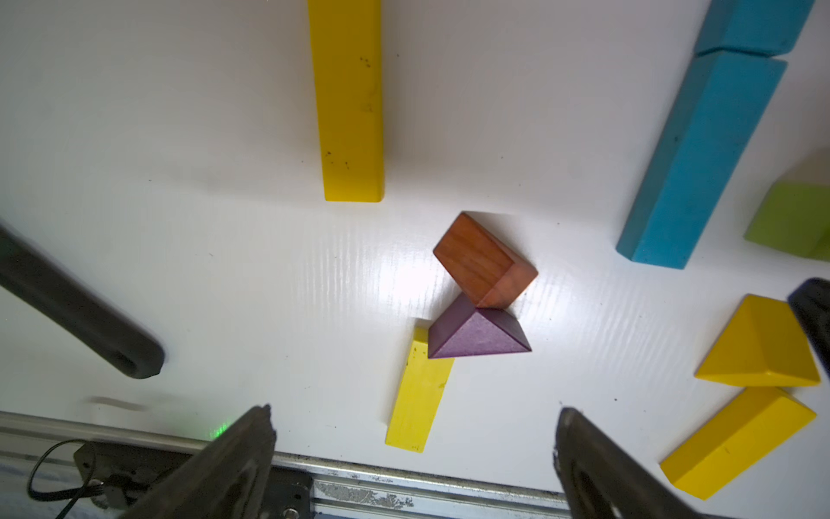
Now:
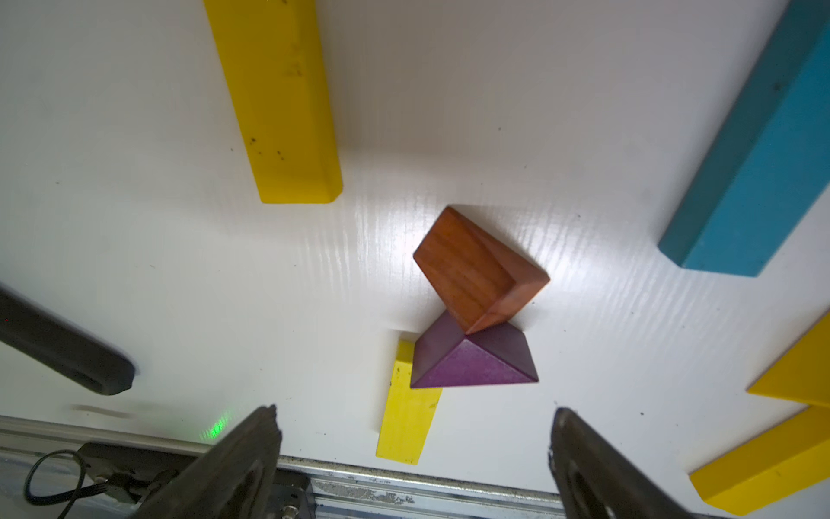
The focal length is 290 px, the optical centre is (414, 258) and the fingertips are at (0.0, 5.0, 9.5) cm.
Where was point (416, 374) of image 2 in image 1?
[433, 346]
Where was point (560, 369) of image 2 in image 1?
[549, 355]
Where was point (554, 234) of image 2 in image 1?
[540, 238]
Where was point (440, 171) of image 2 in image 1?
[459, 184]
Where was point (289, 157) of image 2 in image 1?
[353, 166]
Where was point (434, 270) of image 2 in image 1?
[451, 260]
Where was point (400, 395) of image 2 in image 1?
[414, 376]
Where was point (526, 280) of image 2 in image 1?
[522, 264]
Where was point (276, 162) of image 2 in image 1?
[343, 169]
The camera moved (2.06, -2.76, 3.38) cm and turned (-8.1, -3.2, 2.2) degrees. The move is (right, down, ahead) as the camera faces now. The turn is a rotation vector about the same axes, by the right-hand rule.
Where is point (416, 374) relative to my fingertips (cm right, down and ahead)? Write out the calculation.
In image 1: (433, 346)
Lens distortion: small
Corrected for the turn = (433, 346) rotated by (8.1, 3.2, -2.2) degrees = (451, 302)
Disparity in y = 302 - 374 = -72 px
Pixels from centre = 302 - 258 = 44 px
Depth = (focal length * move down - pixels from centre * move ahead) / disparity = (290 * (-2.76) - 44 * 3.38) / (-72) = (-800.4 - 148.72) / (-72) = -949.12 / (-72) = 13.2 cm
Right of the camera ≈ 0.1 cm
Down from the camera ≈ 4.9 cm
From the fingertips = (right, down, depth) - fingertips = (0.1, 4.9, 13.2) - (0.0, 5.0, 9.5) = (0.1, -0.1, 3.7) cm
Would closing now pinch that exact spot? no
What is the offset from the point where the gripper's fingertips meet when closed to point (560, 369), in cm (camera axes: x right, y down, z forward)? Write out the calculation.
In image 1: (549, 355)
Lens distortion: small
Corrected for the turn = (549, 355) rotated by (8.1, 3.2, -2.2) degrees = (567, 308)
Disparity in y = 308 - 369 = -61 px
Pixels from centre = 308 - 258 = 50 px
Depth = (focal length * move down - pixels from centre * move ahead) / disparity = (290 * (-2.76) - 50 * 3.38) / (-61) = (-800.4 - 169) / (-61) = -969.4 / (-61) = 15.9 cm
Right of the camera ≈ 8.0 cm
Down from the camera ≈ 5.7 cm
From the fingertips = (right, down, depth) - fingertips = (8.0, 5.7, 15.9) - (0.0, 5.0, 9.5) = (8.0, 0.7, 6.4) cm
Would closing now pinch that exact spot? no
